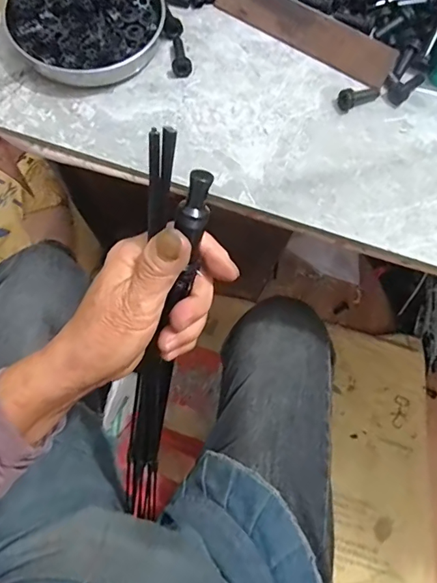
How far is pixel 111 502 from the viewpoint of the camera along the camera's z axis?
0.51 meters

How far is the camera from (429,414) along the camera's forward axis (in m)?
1.14

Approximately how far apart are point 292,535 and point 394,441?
0.75 metres

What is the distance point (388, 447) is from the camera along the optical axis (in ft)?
3.62

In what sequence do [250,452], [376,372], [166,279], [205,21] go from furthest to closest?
[376,372], [250,452], [205,21], [166,279]

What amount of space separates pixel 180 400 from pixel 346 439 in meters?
0.40

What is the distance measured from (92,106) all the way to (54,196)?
0.59 m

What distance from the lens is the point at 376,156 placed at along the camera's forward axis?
388mm

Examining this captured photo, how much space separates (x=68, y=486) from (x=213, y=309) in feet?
2.13

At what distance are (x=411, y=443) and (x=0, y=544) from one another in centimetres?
95.1

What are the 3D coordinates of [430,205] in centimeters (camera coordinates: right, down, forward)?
(18.2, -7.4, 37.9)

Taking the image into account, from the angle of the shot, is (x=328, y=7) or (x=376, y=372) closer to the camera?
(x=328, y=7)

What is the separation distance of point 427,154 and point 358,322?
809mm

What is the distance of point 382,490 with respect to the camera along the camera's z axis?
1077 millimetres

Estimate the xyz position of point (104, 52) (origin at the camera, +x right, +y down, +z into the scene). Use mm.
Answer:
(-105, -220, 395)

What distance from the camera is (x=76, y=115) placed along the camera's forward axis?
1.282 ft

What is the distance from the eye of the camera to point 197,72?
1.320ft

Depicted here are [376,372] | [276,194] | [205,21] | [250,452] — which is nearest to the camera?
[276,194]

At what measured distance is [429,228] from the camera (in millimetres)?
375

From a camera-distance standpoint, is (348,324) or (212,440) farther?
(348,324)

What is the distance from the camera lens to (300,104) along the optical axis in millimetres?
399

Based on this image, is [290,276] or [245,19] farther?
[290,276]

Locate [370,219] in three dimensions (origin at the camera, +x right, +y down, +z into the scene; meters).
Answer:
(0.128, -0.061, 0.373)
